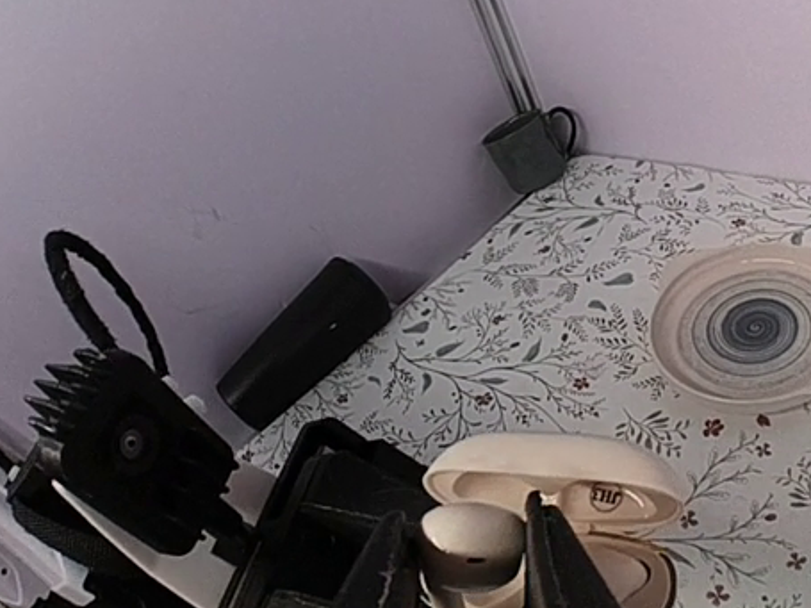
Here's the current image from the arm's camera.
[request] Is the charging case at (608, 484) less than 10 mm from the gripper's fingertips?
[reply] no
